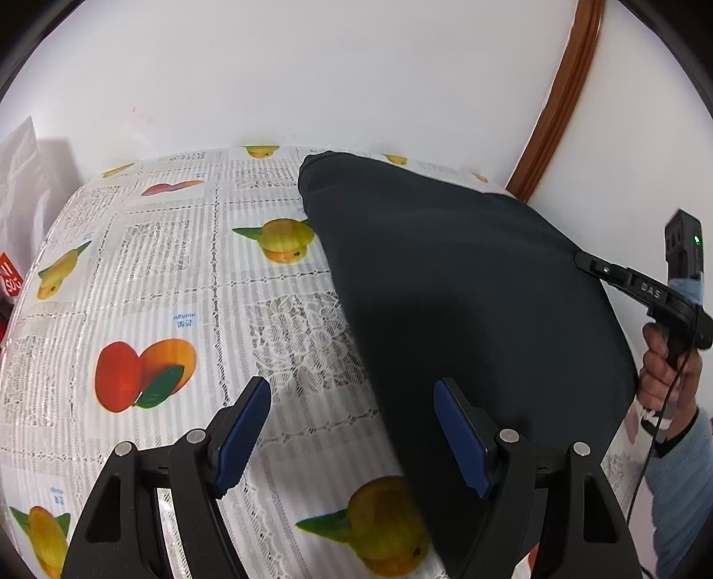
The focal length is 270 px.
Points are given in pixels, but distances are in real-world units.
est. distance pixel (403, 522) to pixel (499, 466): 10 cm
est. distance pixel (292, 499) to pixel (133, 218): 29 cm
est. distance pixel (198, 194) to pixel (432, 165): 40 cm
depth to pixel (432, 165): 45 cm
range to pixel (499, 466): 6 cm
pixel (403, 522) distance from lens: 12 cm
